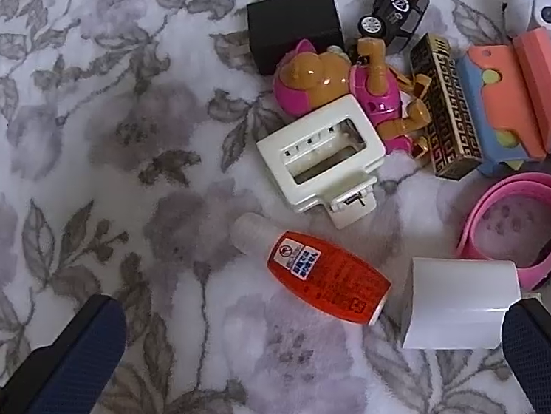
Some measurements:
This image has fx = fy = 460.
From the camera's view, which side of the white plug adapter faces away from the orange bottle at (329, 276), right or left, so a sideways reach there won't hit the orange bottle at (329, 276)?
Right
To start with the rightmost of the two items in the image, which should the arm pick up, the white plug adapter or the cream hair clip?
The white plug adapter
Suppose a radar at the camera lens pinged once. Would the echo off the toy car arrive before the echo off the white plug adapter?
No
